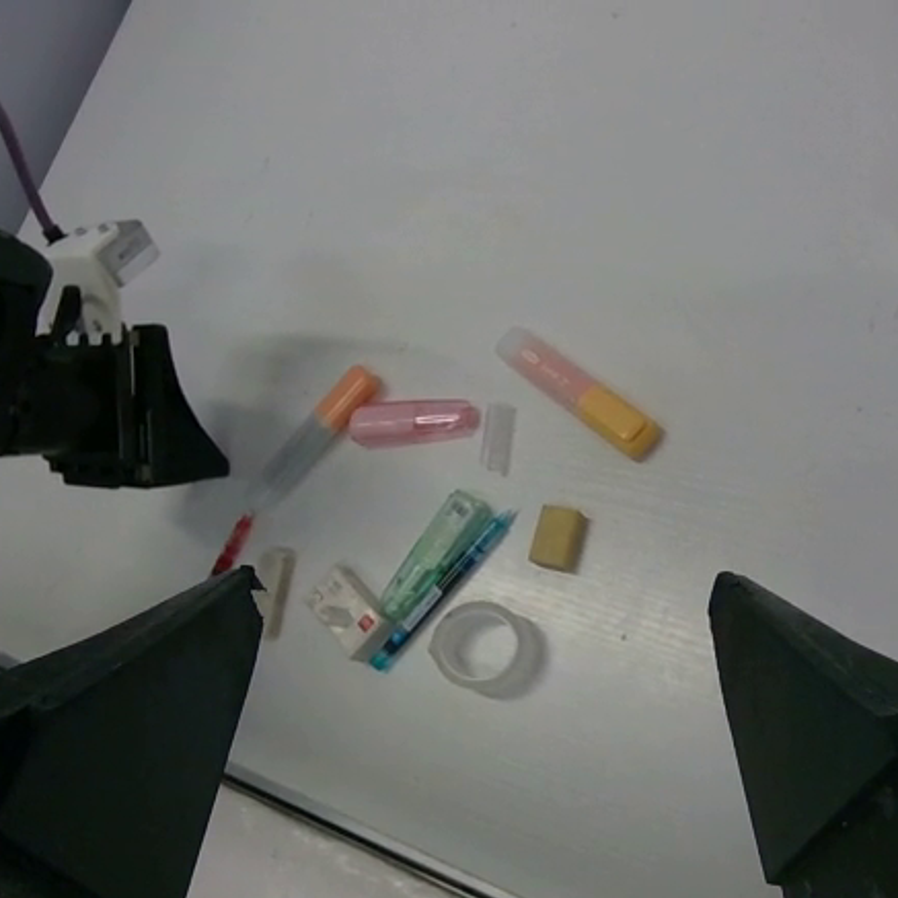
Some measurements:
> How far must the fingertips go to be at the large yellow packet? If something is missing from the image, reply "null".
null
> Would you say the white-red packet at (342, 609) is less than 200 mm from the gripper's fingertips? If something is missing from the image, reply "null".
No.
